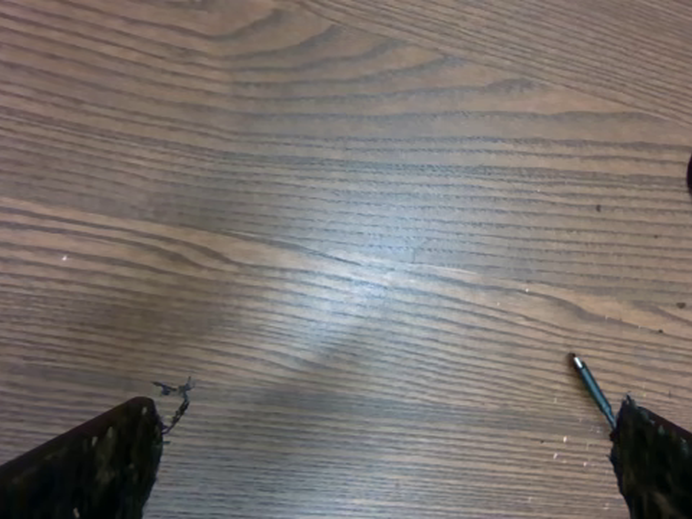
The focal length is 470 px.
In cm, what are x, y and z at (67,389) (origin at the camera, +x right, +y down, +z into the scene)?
(-12.4, 5.8, 22.1)

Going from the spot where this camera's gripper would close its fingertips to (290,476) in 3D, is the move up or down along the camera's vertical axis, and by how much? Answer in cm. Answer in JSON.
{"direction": "down", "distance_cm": 7.2}

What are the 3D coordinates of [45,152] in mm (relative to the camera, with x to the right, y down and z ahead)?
(-136, -49, 227)

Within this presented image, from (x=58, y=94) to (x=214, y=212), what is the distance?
87mm

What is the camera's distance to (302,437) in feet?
0.77

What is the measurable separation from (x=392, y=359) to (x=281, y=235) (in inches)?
3.35

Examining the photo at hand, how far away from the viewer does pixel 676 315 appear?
0.27 metres

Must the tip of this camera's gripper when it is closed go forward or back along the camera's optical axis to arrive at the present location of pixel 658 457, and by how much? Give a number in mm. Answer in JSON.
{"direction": "back", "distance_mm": 20}

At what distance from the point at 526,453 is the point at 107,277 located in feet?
0.76

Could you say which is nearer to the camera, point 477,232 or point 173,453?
point 173,453

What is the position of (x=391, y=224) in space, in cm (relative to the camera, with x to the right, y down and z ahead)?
(2.4, -1.9, 24.7)

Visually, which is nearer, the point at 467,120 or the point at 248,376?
the point at 248,376

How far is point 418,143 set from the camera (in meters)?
0.25

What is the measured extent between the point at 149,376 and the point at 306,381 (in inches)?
2.84

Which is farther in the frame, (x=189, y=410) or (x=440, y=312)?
(x=440, y=312)

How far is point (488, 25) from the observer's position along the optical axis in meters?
0.26

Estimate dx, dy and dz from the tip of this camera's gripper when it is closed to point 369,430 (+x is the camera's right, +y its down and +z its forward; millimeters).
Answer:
(4, 53, 144)

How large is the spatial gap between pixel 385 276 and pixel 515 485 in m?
0.14

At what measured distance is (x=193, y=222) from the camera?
0.766ft

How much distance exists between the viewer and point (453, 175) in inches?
10.00

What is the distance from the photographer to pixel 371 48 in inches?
9.97

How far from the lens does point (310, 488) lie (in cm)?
23.3

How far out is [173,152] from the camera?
0.23 metres

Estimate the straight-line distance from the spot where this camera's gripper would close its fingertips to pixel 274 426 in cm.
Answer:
15.1

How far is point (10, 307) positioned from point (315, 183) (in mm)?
146
